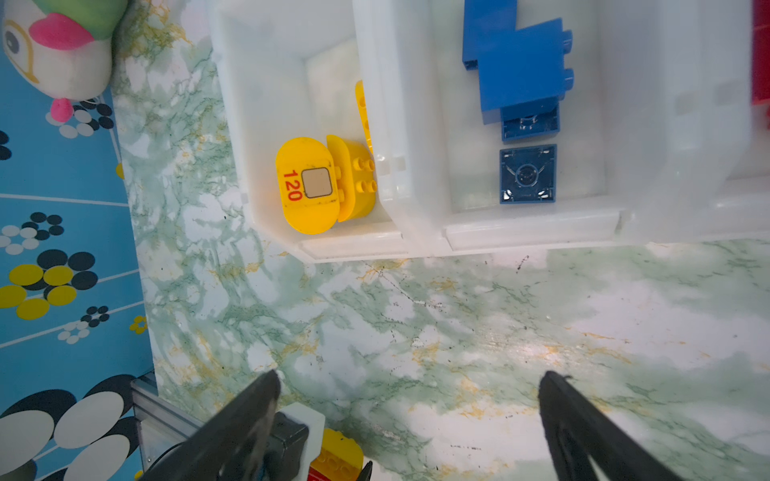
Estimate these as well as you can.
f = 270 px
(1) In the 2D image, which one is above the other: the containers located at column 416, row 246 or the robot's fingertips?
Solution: In the 2D image, the containers located at column 416, row 246 is above the robot's fingertips.
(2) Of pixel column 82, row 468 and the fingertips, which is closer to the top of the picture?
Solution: The fingertips are closer to the top edge than pixel column 82, row 468.
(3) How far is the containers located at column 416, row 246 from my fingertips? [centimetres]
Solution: About 9.9 centimetres from the containers located at column 416, row 246.
